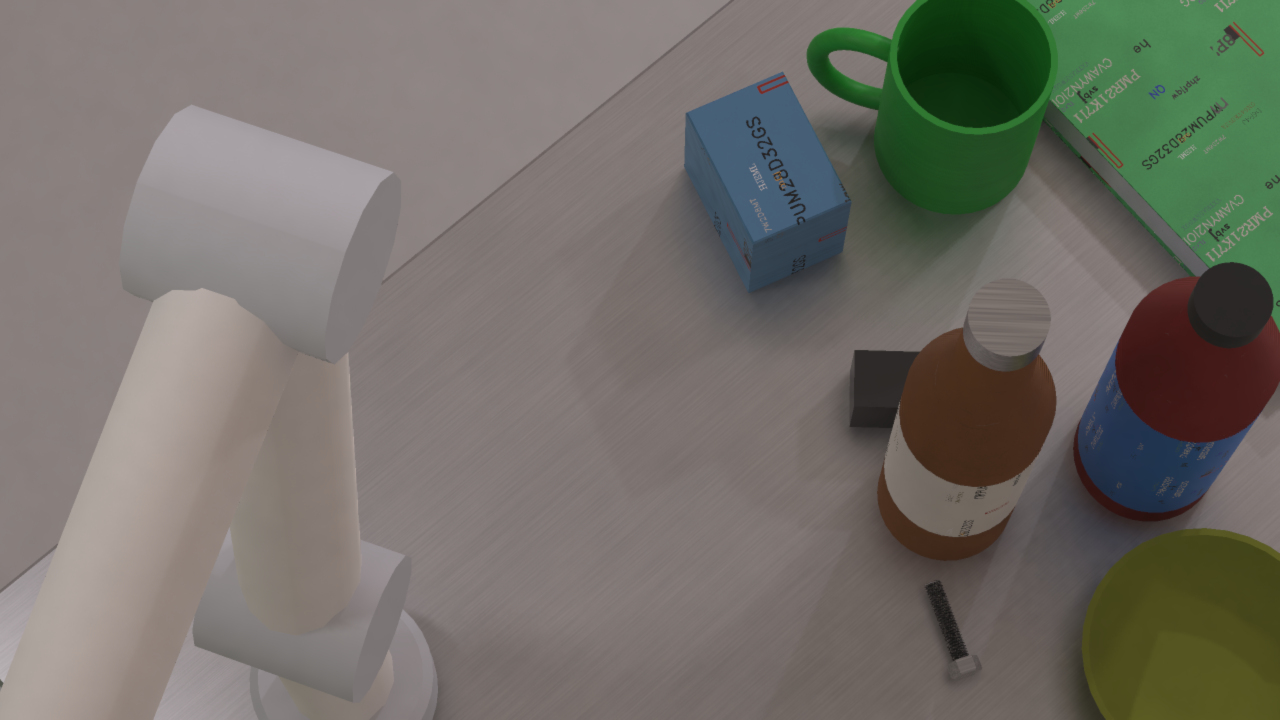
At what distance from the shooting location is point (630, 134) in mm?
1267

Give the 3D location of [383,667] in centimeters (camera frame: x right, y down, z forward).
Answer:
(-10.4, 12.5, 111.2)

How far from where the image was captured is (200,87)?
2234mm

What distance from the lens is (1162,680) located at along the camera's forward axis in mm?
1178

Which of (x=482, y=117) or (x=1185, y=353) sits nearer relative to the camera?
(x=1185, y=353)

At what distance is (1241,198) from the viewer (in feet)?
4.035

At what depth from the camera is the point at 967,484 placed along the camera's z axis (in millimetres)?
1089

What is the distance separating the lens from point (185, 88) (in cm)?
223.4

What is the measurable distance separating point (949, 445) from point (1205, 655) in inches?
7.70

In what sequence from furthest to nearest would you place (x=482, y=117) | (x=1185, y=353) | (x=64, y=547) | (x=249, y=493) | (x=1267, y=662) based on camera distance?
(x=482, y=117)
(x=1267, y=662)
(x=1185, y=353)
(x=249, y=493)
(x=64, y=547)

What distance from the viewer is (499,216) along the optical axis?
125.4cm

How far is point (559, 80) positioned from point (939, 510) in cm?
115.7

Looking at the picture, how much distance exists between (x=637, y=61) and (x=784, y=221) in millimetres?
1072

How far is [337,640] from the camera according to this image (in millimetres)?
997

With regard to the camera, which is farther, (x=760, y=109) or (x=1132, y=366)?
(x=760, y=109)

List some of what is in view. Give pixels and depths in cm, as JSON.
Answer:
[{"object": "mug", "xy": [956, 85], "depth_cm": 127.0}, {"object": "block", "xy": [877, 386], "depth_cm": 119.5}]

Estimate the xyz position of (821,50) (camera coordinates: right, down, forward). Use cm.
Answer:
(8.0, -13.7, 120.9)

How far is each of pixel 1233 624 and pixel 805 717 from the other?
0.190 meters
